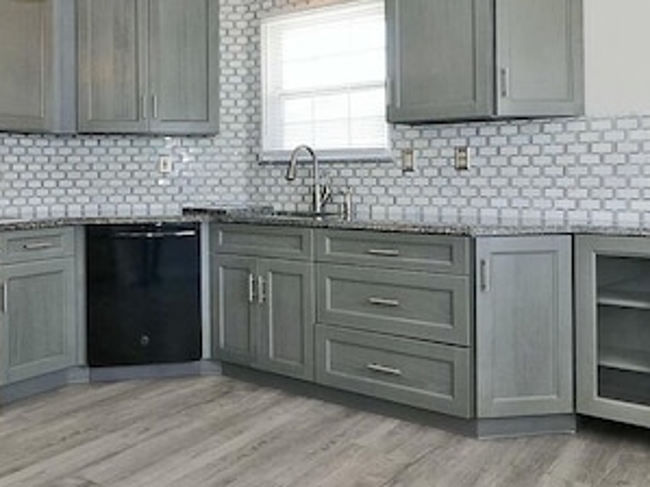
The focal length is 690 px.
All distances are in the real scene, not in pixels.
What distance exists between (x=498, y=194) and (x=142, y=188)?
2176 mm

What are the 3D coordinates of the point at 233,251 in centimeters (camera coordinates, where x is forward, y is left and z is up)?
(391, 53, -3)

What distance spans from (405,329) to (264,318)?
844mm

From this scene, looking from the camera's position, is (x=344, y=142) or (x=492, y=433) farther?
(x=344, y=142)

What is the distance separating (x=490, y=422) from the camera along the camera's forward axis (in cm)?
323

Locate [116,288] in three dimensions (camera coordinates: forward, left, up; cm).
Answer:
(380, 117, -24)

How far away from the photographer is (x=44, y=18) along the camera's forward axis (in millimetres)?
3767

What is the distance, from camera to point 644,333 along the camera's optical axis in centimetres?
315

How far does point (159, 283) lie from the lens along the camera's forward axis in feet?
12.7

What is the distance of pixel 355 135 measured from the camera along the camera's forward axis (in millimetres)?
4121

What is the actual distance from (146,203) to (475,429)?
2.37 m

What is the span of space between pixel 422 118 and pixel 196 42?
1.53 m

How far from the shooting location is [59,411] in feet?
11.1

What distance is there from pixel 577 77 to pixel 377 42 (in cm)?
115

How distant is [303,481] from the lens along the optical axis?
272 cm

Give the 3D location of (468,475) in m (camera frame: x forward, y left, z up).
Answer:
(2.84, -0.53, -0.87)

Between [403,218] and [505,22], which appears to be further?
[403,218]

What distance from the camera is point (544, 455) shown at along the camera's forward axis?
120 inches

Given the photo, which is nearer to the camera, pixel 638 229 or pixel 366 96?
pixel 638 229

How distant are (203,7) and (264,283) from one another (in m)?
1.76

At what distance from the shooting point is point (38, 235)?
11.6 ft
